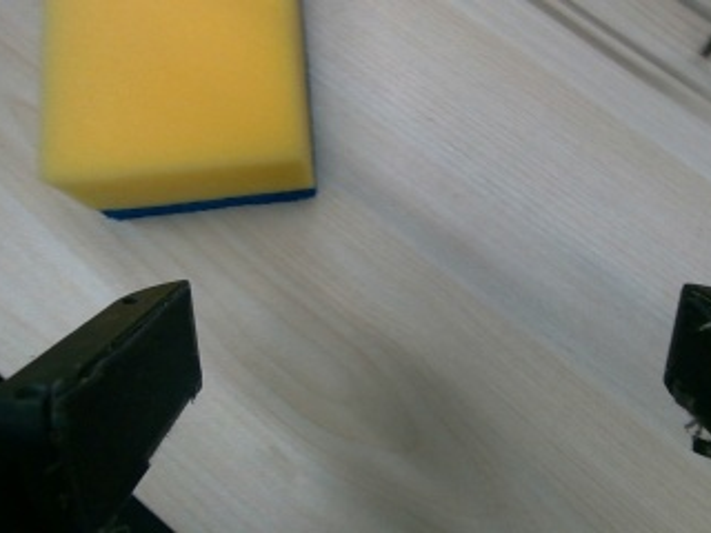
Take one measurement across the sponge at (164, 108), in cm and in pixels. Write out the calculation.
Physical size ≈ 6.8 cm
Endpoints: (43, 108), (307, 108)
Apparent size = 307 − 43 = 264 px
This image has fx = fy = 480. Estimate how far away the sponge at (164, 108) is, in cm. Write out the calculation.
Depth = focal length × physical size ÷ apparent size = 480 × 6.8 ÷ 264 = 12.4 cm
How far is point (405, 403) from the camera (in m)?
0.15
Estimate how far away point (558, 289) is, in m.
0.16
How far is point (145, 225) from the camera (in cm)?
15.7
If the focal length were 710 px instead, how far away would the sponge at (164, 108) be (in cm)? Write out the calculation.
Depth = focal length × physical size ÷ apparent size = 710 × 6.8 ÷ 264 = 18.3 cm
